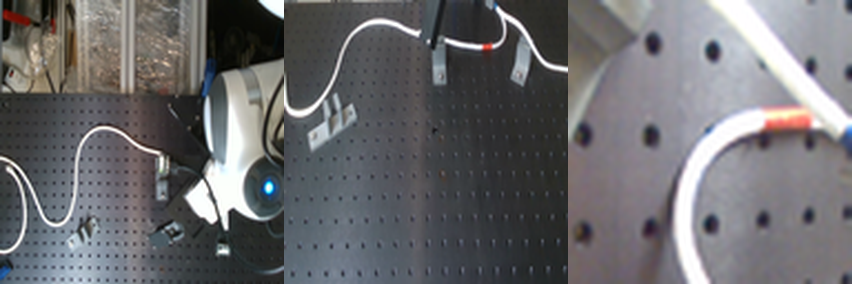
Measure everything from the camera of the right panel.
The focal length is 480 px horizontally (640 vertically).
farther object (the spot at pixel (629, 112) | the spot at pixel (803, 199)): The spot at pixel (803, 199)
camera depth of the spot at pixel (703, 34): 7.1 in
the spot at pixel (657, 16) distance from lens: 6.7 in
